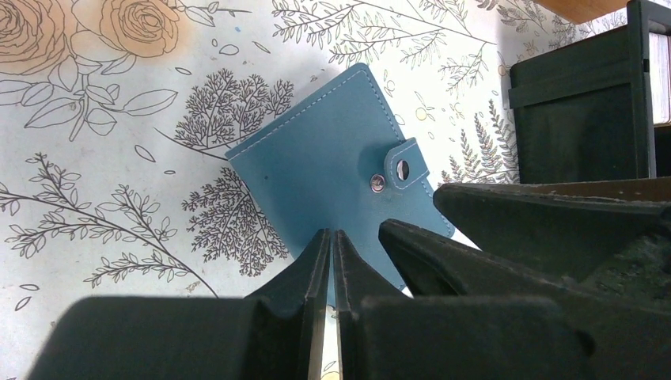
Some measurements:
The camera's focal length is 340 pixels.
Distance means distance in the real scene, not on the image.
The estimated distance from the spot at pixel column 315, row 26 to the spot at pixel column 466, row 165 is 12.8 cm.
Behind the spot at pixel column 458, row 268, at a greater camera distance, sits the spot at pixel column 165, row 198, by 5.3 cm.
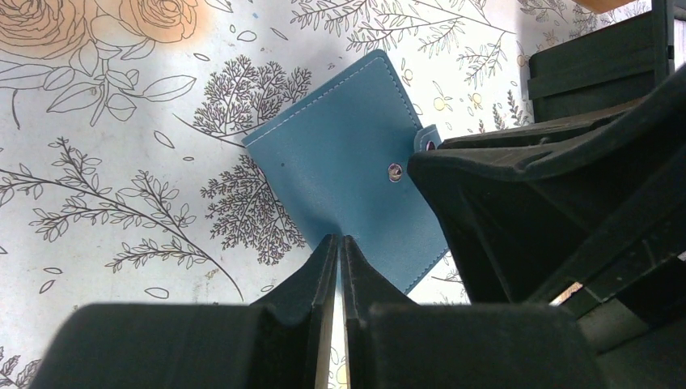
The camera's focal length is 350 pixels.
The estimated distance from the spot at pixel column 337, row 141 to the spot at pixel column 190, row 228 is 7.0 cm.
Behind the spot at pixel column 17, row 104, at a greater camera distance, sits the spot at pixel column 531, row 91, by 12.6 cm.
